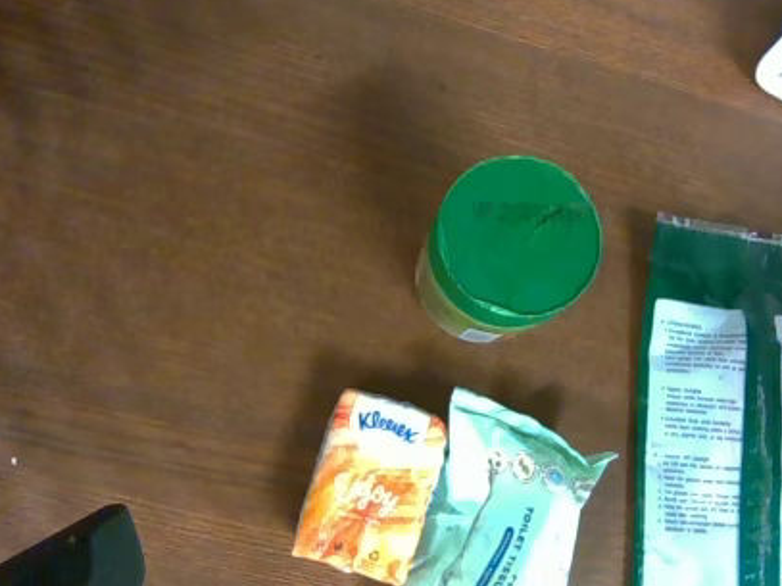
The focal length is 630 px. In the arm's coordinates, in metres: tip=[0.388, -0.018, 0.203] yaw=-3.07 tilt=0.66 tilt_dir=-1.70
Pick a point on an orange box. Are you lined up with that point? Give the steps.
Orange box: at (383, 452)
Going straight down, the gripper lands at: (391, 473)
Error right in the picture ≈ -0.003 m
Error up in the picture ≈ 0.009 m
Picture right, in the arm's axes = (cos(yaw), sin(yaw)) = (cos(-3.07), sin(-3.07)) = (-0.997, -0.072)
Picture up, in the arm's axes = (-sin(yaw), cos(yaw)) = (0.072, -0.997)
Move = error right · picture right + error up · picture up = -0.003 · (-0.997, -0.072) + 0.009 · (0.072, -0.997) = (0.004, -0.009) m
Goal = tip + move = (0.388, -0.018) + (0.004, -0.009) = (0.392, -0.027) m
Distance to move = √(0.004² + (-0.009)²) = 0.010 m
Lined up (within 0.02 m)? 0.010 < 0.02, so yes
